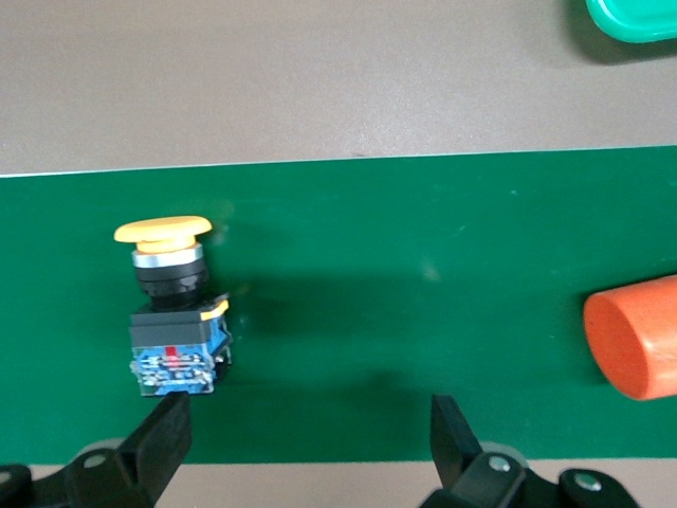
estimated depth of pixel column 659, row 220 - 18 cm
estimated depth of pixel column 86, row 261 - 20 cm
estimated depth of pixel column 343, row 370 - 20 cm
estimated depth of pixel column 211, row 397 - 20 cm
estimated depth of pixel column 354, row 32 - 25 cm
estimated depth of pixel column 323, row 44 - 25 cm
